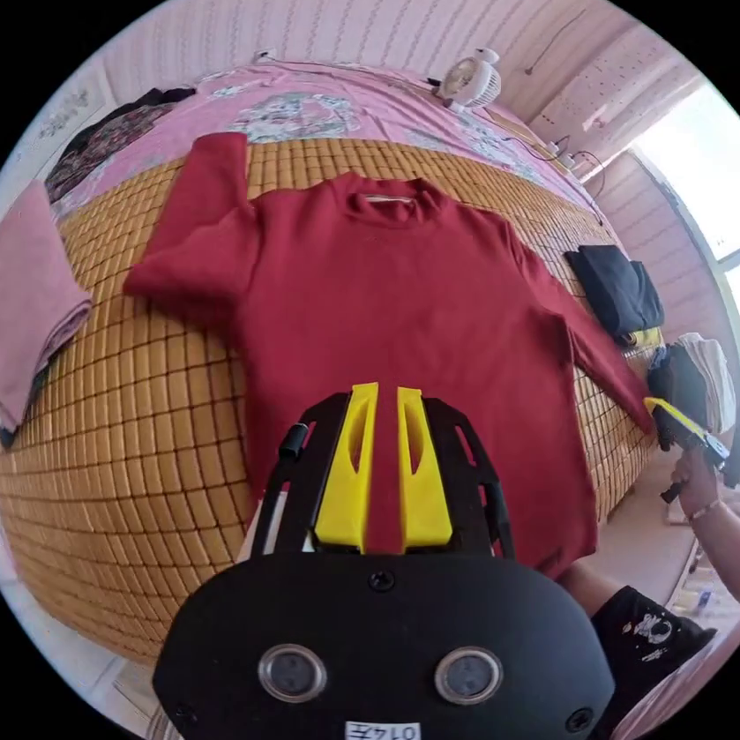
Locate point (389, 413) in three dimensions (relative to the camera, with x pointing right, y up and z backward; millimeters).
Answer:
(18, -41, -235)

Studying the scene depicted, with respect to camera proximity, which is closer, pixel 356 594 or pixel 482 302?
pixel 356 594

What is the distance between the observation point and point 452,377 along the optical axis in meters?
0.262

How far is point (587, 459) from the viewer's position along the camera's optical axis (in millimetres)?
288

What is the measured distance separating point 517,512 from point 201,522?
336mm

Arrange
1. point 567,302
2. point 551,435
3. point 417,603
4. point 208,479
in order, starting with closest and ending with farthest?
point 417,603 → point 208,479 → point 551,435 → point 567,302

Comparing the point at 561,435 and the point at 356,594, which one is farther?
the point at 561,435

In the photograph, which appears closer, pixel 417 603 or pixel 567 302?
pixel 417 603

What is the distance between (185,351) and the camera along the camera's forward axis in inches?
8.55

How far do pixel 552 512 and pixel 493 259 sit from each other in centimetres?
36.9

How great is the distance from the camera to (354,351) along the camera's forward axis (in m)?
0.247

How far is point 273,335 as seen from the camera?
8.66 inches

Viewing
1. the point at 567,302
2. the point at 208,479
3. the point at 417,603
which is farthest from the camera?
the point at 567,302

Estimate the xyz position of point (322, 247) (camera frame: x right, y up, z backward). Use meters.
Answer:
(-0.057, 0.143, -0.272)

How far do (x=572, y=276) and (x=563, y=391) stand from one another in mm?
306

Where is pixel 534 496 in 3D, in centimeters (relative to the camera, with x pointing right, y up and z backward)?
(20.0, -15.3, -23.7)

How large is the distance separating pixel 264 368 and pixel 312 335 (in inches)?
2.20

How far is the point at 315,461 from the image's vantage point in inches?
3.15

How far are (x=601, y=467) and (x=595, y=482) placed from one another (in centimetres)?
3.4

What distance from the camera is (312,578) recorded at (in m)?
0.043

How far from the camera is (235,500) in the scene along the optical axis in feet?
0.626

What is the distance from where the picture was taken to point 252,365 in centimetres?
20.9

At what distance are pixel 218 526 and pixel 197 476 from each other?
50 mm
